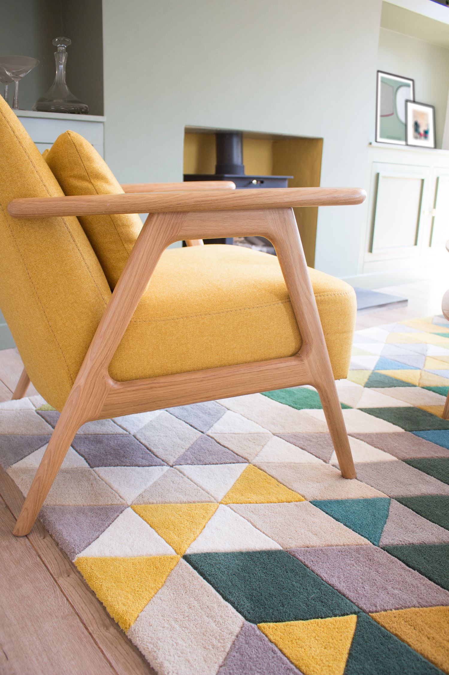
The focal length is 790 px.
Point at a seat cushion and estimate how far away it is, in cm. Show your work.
Pixel: (225, 314)
Opposite edges: (130, 324), (355, 304)
Apparent size = √((355 − 130)² + (324 − 304)²) = 226 px
True size ≈ 49.3 cm
Depth = focal length × true size / apparent size = 790 × 49.3 / 226 = 172.3 cm
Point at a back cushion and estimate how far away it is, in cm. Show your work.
Pixel: (94, 181)
Opposite edges: (64, 133), (124, 266)
Apparent size = √((124 − 64)² + (266 − 133)²) = 146 px
True size ≈ 30.8 cm
Depth = focal length × true size / apparent size = 790 × 30.8 / 146 = 166.7 cm
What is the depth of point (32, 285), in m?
1.586
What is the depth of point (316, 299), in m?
1.778
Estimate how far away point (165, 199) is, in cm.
153.2
